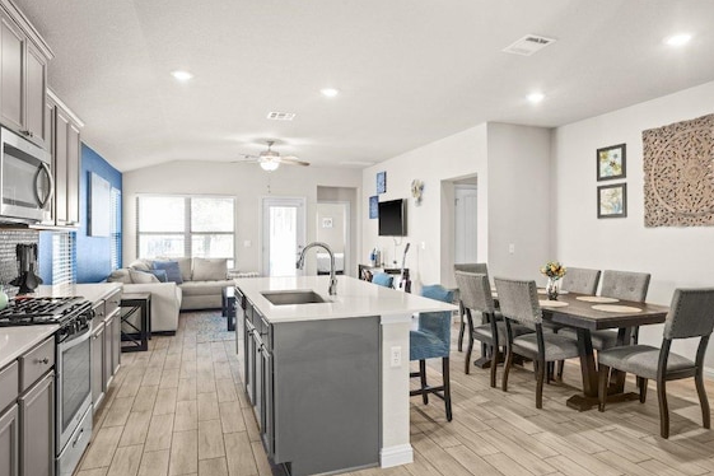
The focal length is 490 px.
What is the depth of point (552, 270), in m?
4.281
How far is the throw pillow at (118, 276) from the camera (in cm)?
634.4
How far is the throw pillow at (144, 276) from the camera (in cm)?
655.5
